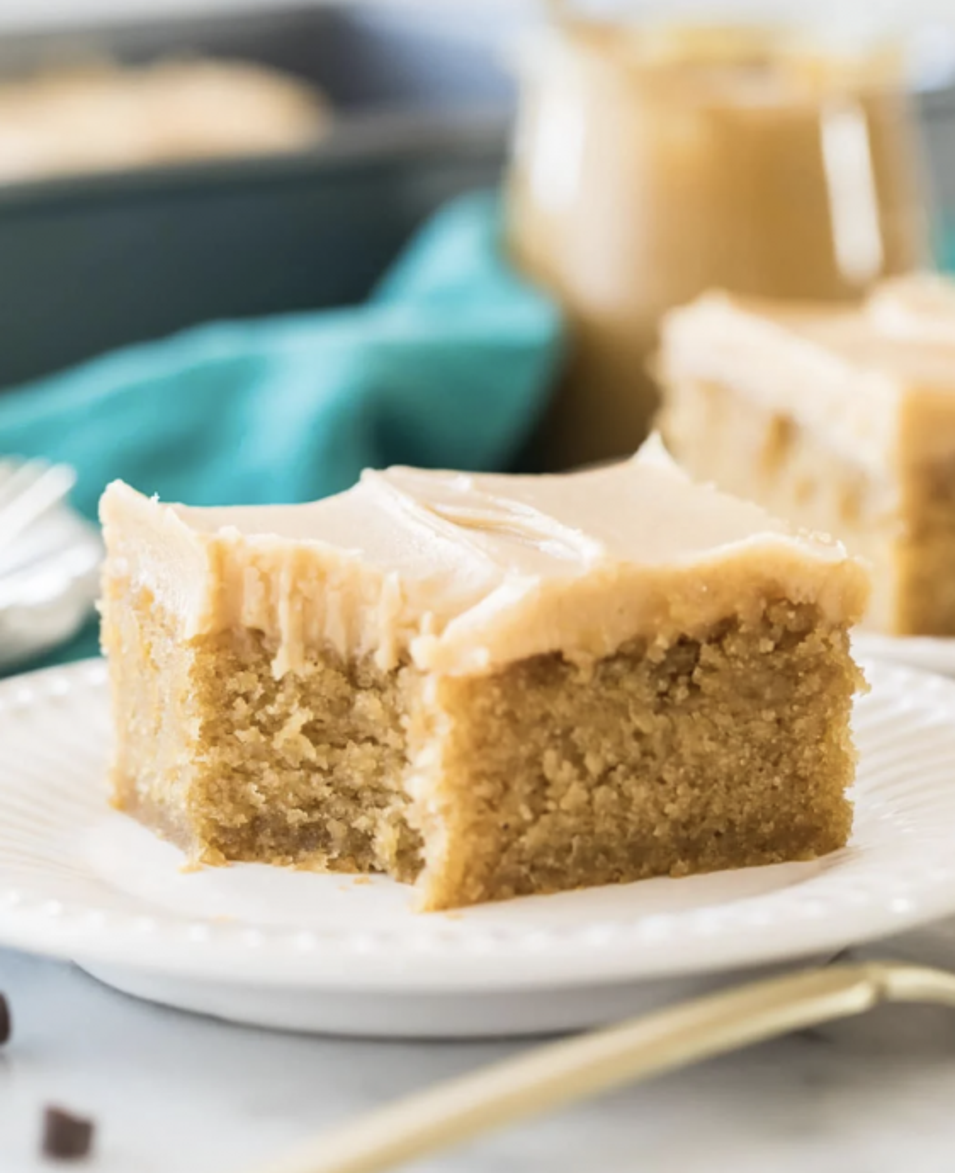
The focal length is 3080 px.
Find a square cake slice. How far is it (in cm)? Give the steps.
Location: (483, 680)
Edges: (109, 660), (850, 687)
Span in pixels = √((850 − 109)² + (687 − 660)²) = 741 px
Physical span ≈ 7.8 cm
Distance = focal length × physical span / span in pixels = 3080 × 7.8 / 741 = 32.4 cm
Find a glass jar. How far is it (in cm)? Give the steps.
Location: (699, 192)
Edges: (539, 281), (899, 73)
Span in pixels = √((899 − 539)² + (281 − 73)²) = 416 px
Physical span ≈ 7.5 cm
Distance = focal length × physical span / span in pixels = 3080 × 7.5 / 416 = 55.5 cm
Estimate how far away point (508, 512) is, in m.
0.34
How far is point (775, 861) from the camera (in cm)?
32.8
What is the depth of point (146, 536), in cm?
33.6
